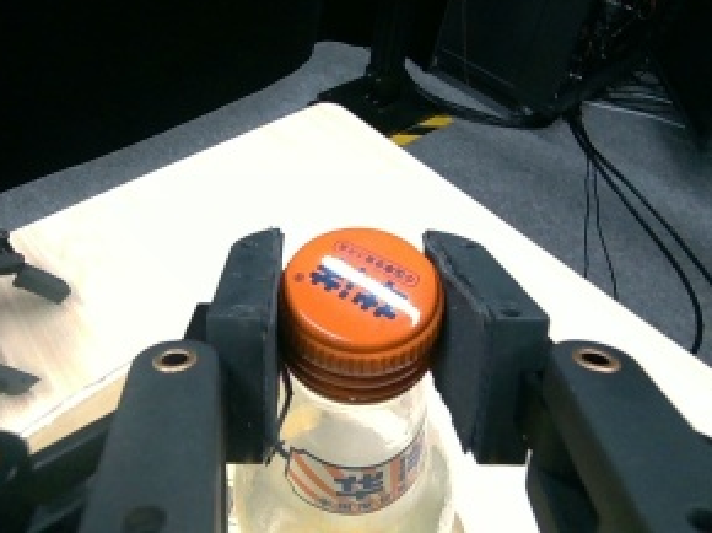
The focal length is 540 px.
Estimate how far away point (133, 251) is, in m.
0.483
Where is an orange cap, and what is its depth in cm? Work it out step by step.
Position in the image: (362, 293)
Opposite edges: (363, 229), (363, 401)
Size in the image = 401 - 229 = 172 px
Physical size ≈ 3.0 cm
Distance = focal length * physical size / size in the image = 540 * 3.0 / 172 = 9.4 cm
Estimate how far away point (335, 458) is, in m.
0.094
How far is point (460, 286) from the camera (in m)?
0.084
